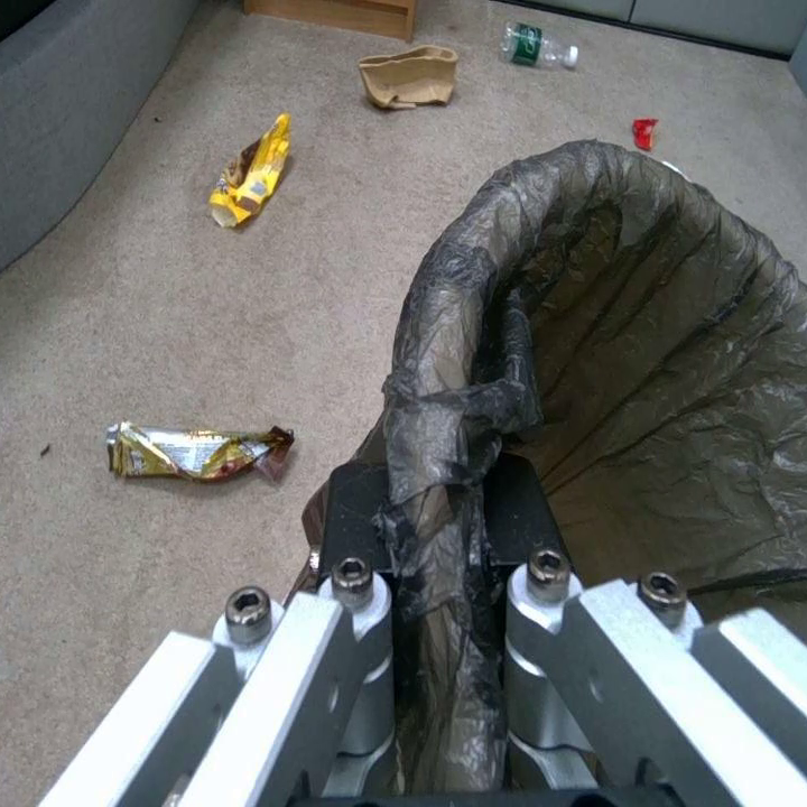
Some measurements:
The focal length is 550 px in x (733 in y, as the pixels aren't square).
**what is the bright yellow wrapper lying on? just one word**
carpet

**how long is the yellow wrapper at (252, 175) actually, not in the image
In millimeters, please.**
I'd put the yellow wrapper at (252, 175) at 162 millimeters.

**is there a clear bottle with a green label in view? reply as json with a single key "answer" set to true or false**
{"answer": true}

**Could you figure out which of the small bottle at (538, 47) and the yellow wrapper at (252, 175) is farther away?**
The farther one is the small bottle.

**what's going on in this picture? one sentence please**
a metal gripper is holding the rim of something lined with a dark plastic bag, with wrappers, a bottle and other litter scattered on the carpet around it.

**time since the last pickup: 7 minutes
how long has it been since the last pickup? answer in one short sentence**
it's been 7 minutes since the last pickup.

